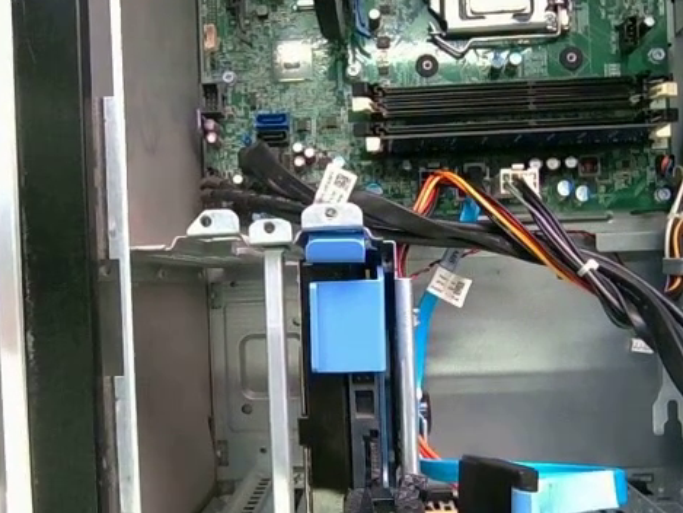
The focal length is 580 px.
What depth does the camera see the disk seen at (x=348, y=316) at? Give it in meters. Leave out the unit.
0.163
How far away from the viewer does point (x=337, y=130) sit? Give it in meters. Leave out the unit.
0.308
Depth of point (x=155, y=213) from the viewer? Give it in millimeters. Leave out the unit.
231
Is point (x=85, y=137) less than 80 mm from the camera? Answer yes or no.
No
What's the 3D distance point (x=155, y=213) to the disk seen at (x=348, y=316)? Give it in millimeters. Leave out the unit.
108
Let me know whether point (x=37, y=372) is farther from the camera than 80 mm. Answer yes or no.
Yes
